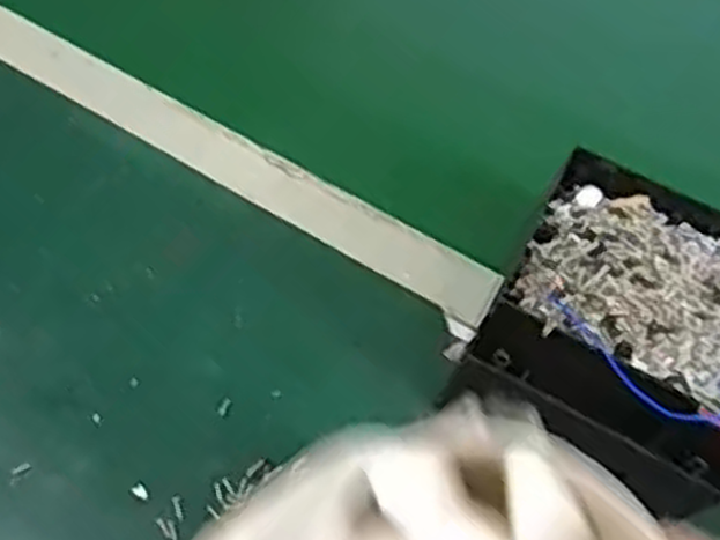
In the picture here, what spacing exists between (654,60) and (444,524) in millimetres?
893

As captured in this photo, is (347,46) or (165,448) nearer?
(165,448)

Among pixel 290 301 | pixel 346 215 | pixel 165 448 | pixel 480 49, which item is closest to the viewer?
pixel 165 448

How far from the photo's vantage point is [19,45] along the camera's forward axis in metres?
0.540

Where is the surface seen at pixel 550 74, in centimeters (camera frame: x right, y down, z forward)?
(20.8, -22.5, 106.9)

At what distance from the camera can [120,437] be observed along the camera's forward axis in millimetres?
419

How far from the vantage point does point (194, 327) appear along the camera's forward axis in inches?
18.00

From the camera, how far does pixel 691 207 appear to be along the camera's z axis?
0.501m

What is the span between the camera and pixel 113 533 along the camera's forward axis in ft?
1.293

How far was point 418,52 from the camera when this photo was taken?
1.045m

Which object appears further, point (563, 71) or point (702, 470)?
point (563, 71)

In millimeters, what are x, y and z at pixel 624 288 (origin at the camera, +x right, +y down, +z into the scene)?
(116, 7, 444)

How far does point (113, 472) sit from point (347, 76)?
748 mm

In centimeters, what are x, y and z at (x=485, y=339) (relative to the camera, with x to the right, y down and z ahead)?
(5.4, 3.1, 43.1)

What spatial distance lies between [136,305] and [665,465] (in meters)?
0.254

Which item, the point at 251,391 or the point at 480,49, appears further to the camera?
the point at 480,49

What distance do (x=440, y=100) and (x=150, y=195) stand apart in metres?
0.636

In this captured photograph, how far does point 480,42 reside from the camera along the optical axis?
40.77 inches

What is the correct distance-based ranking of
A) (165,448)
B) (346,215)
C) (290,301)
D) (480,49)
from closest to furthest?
1. (165,448)
2. (290,301)
3. (346,215)
4. (480,49)

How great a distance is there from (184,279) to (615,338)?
210mm

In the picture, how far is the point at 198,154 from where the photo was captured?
1.720ft

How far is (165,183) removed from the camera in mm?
504

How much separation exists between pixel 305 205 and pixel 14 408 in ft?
0.672
